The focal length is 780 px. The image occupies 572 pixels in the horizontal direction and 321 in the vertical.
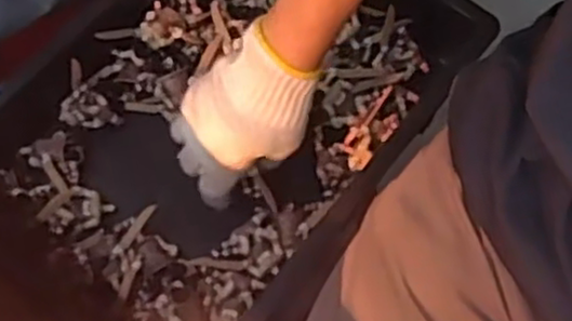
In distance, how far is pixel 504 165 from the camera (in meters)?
0.48

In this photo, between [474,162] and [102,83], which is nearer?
[474,162]

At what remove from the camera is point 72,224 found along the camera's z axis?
2.330ft

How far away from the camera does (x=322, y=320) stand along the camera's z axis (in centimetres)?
59.7

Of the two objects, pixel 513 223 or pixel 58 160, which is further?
pixel 58 160

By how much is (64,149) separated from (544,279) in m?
0.45

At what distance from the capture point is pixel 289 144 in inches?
24.81

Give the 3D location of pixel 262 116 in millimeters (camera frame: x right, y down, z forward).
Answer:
(-18, -34, 600)

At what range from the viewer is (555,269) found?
47.1 cm

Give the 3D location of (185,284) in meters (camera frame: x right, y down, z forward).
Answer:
(-0.087, 0.107, 0.685)

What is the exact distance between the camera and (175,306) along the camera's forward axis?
66.5 centimetres

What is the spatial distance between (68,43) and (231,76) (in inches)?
7.29

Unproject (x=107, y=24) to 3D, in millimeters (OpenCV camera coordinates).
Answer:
(-169, -129, 732)

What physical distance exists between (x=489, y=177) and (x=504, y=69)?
0.07m

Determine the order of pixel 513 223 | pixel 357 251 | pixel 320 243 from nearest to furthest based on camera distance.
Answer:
pixel 513 223
pixel 357 251
pixel 320 243

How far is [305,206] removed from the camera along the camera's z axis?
0.71 meters

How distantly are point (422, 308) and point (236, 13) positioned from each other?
0.36 meters

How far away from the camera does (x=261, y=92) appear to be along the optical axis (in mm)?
591

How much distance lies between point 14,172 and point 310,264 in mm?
295

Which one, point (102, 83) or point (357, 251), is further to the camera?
point (102, 83)

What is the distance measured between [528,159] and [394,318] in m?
0.15

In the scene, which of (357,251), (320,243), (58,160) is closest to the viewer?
(357,251)

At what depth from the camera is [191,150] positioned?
0.65m
